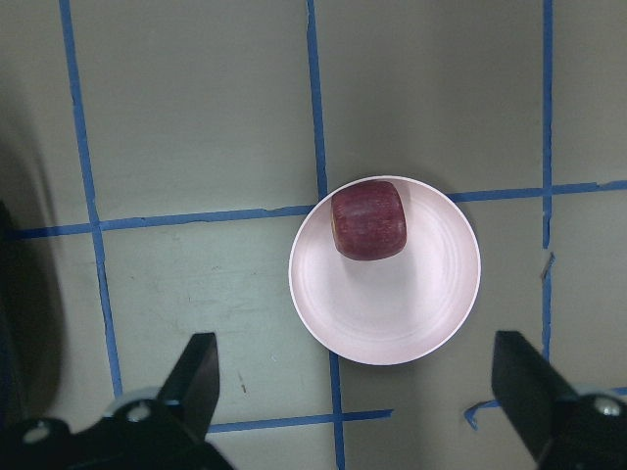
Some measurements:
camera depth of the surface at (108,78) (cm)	45
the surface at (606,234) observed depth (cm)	50
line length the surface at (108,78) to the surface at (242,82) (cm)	13
